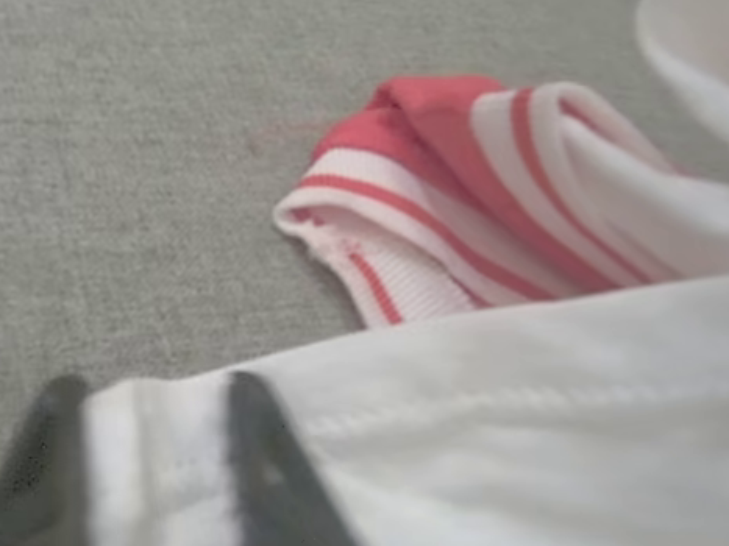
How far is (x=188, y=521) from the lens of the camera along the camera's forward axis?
8.6cm

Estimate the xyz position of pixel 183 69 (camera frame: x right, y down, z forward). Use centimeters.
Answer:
(-3.4, -4.0, 14.7)

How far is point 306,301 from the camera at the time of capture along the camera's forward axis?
0.124m

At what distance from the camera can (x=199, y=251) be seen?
0.120 meters

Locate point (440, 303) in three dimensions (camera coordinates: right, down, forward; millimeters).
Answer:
(11, 5, 127)

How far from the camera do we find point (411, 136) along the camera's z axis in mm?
134

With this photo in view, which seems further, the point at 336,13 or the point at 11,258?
the point at 336,13

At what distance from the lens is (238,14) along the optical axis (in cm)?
16.7

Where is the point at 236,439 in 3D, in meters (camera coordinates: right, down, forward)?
(-0.015, 0.020, 0.092)

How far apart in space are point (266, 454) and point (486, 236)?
58 millimetres

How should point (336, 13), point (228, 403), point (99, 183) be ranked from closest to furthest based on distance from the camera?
point (228, 403) → point (99, 183) → point (336, 13)

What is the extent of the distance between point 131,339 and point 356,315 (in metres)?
0.037

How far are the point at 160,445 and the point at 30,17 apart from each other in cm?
9.4

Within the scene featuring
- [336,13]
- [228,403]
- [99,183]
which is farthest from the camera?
[336,13]

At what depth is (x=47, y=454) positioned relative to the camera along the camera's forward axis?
81 mm

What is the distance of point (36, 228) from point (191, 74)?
52 millimetres

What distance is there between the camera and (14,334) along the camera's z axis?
9.7cm

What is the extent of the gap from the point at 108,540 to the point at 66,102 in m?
0.080

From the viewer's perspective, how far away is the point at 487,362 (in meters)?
0.112

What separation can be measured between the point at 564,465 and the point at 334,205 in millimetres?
52

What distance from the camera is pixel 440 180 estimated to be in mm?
133

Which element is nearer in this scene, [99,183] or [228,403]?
[228,403]

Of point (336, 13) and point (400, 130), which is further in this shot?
point (336, 13)
